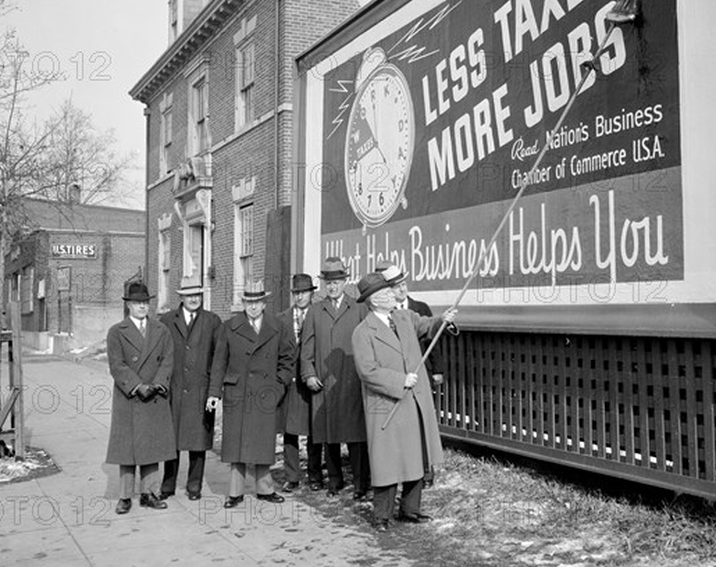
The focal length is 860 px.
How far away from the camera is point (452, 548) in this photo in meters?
5.72

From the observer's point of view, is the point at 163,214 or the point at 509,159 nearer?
the point at 509,159

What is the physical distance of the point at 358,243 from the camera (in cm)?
956

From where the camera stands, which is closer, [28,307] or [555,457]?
[555,457]

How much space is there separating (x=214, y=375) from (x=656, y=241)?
384 centimetres

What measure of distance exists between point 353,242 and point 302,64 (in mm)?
2836

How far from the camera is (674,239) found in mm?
5264

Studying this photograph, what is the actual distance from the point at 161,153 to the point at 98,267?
16934mm

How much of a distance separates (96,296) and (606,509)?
34938 mm

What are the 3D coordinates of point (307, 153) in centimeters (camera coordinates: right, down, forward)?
(-64, -167, 1100)

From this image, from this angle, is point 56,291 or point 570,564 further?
point 56,291

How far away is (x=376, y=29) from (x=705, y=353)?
553cm

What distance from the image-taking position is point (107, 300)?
126 feet

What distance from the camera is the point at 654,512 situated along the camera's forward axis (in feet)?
18.8

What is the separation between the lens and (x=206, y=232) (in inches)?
771

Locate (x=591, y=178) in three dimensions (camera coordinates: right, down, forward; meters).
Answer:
(1.62, -0.73, 5.98)

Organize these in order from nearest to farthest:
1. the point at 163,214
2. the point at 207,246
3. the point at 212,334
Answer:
the point at 212,334 < the point at 207,246 < the point at 163,214

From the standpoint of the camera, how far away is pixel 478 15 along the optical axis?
7.39 meters

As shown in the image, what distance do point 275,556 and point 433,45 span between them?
4.89 m

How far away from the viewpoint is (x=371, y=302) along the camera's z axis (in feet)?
20.8

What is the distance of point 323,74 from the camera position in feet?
34.9

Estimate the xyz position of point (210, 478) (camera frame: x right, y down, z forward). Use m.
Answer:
(-1.47, 1.95, 8.56)

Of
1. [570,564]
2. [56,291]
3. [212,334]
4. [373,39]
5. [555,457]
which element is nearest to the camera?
[570,564]
